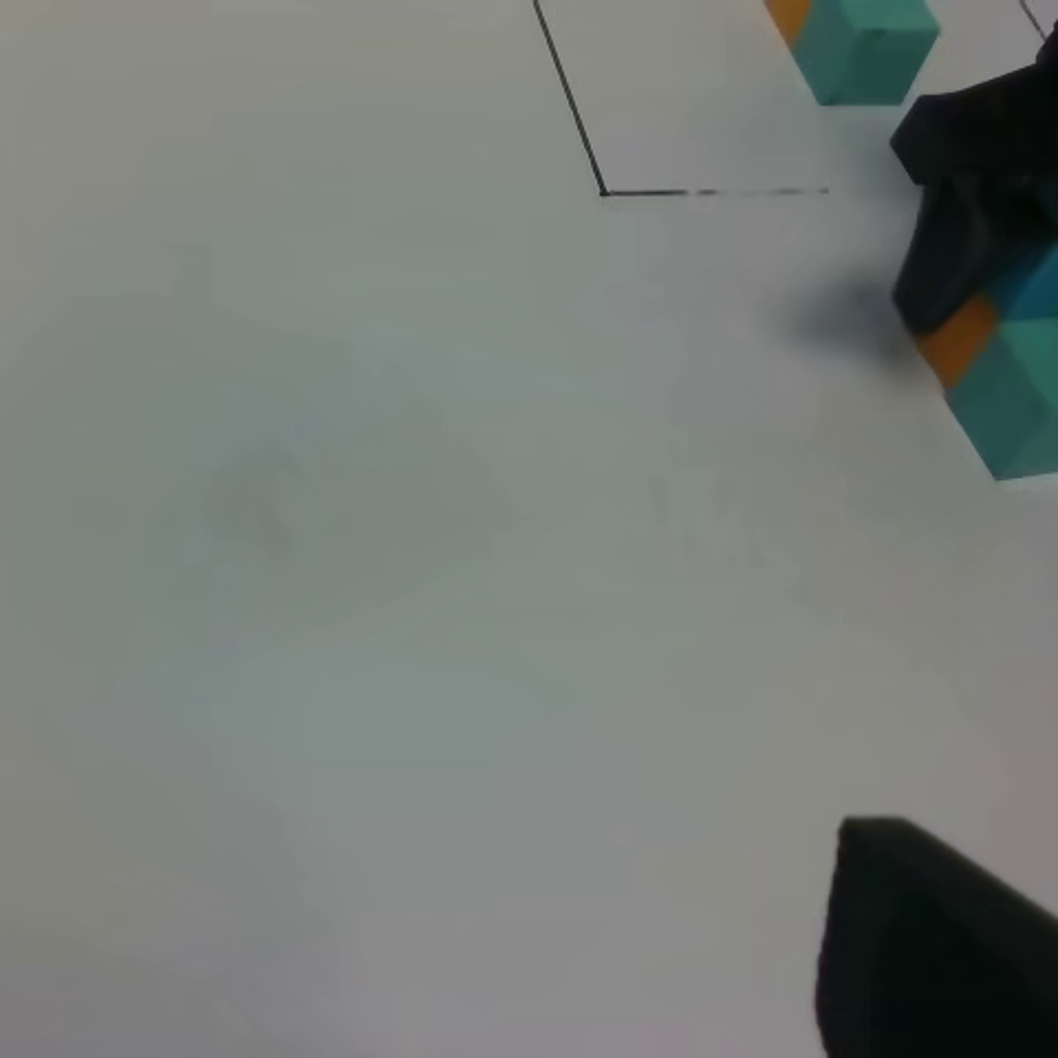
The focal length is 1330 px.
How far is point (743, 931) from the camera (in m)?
0.36
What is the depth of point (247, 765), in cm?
37.5
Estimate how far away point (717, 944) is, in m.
0.36
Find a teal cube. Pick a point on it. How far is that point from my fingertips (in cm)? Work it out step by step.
Where the fingertips would meet: pixel (401, 863), depth ~ 12.4 cm
Teal cube: pixel (862, 47), depth ~ 54.9 cm
Forward = object depth - fingertip depth = 54.9 - 12.4 = 42.5 cm
Right of the fingertips ~ 19.9 cm
Down from the fingertips ~ -23.0 cm
Distance = sqrt(forward**2 + right**2 + down**2) = sqrt(42.5**2 + 19.9**2 + (-23.0)**2) = 52.3 cm
